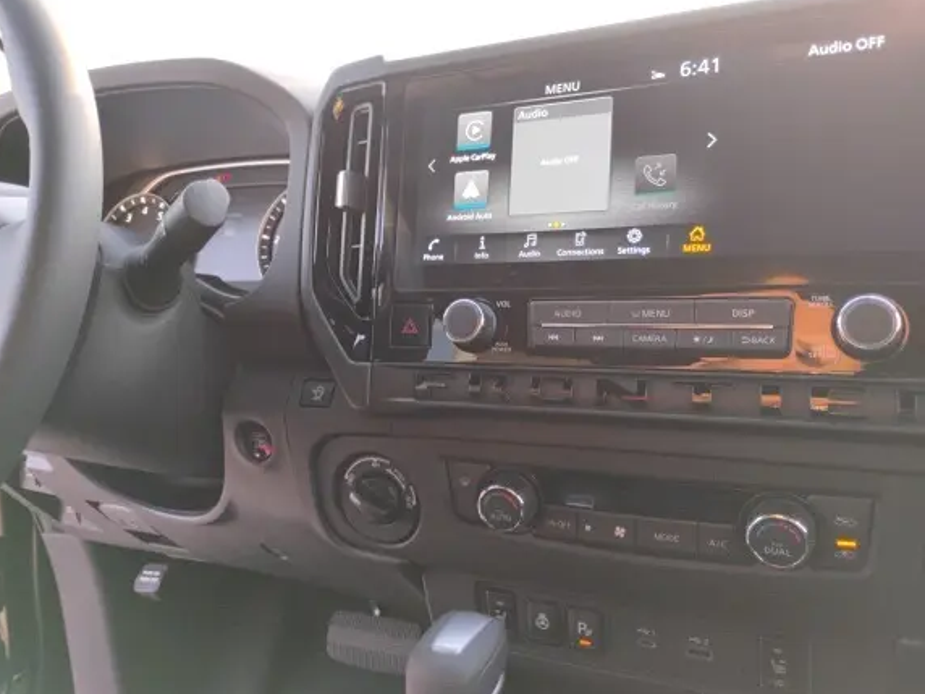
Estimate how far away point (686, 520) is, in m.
0.43
